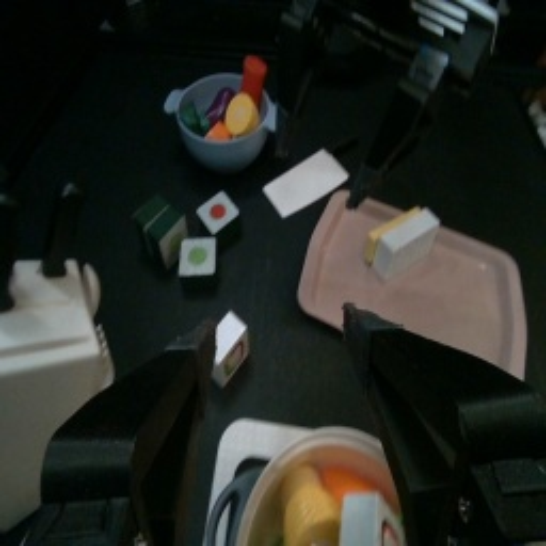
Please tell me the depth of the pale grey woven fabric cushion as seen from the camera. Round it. not found
